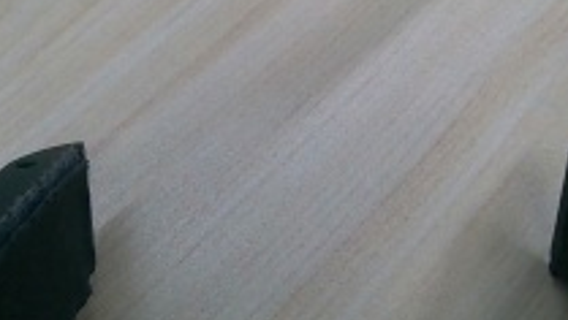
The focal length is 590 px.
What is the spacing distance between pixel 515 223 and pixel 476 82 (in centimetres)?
3.1

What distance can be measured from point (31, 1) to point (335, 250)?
8.7 centimetres

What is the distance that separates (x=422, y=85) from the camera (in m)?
0.122

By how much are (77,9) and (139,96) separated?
2.8cm

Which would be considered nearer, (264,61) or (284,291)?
(284,291)

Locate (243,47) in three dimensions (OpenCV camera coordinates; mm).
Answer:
(-9, -24, 125)

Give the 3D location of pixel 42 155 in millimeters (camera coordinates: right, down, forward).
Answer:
(-35, -1, 85)

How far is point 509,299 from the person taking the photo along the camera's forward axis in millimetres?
103

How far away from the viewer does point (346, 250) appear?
10.6 centimetres

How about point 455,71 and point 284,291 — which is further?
point 455,71

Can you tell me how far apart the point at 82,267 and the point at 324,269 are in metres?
0.041

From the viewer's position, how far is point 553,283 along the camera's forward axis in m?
0.105

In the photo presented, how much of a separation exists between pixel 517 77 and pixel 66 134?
93mm

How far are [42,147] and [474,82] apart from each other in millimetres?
88

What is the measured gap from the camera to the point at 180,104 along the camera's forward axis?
0.119 metres

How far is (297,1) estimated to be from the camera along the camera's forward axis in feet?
0.430

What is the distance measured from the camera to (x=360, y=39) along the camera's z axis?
0.416 feet

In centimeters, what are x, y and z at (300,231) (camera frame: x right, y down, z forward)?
(0.3, 1.3, 10.8)

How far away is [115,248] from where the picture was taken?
10.5 cm

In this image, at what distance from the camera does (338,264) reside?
105mm
